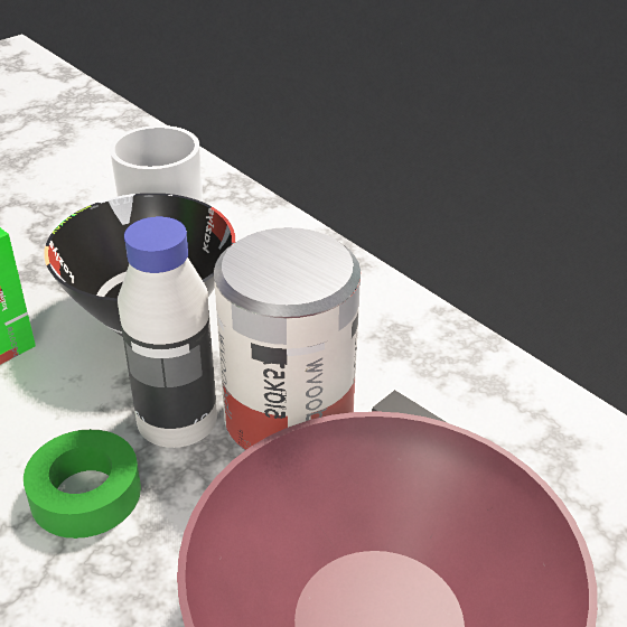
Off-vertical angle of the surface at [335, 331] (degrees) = 0
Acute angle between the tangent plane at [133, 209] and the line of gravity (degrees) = 23
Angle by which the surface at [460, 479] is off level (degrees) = 48
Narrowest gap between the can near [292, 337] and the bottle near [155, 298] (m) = 0.004
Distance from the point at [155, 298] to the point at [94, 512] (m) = 0.110
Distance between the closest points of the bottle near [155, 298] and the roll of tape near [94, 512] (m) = 0.018
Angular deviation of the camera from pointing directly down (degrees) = 51
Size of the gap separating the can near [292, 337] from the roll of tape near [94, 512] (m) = 0.054
